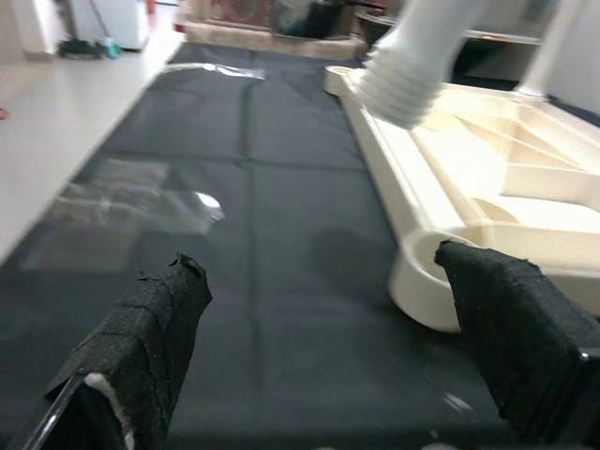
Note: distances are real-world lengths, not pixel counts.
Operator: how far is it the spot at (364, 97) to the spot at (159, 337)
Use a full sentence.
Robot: The straight-line distance between the spot at (364, 97) and the spot at (159, 337) is 24.3 centimeters.
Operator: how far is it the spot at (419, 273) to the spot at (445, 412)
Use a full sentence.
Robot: The straight-line distance between the spot at (419, 273) and the spot at (445, 412) is 7.4 centimeters.
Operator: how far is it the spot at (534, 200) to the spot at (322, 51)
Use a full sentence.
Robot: The straight-line distance between the spot at (534, 200) and the spot at (322, 51) is 95.1 centimeters.
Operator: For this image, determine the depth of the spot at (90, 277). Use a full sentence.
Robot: From the viewpoint of this photo, the spot at (90, 277) is 23.2 centimeters away.
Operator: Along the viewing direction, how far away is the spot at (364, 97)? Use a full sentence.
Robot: The image puts the spot at (364, 97) at a depth of 27.4 centimeters.
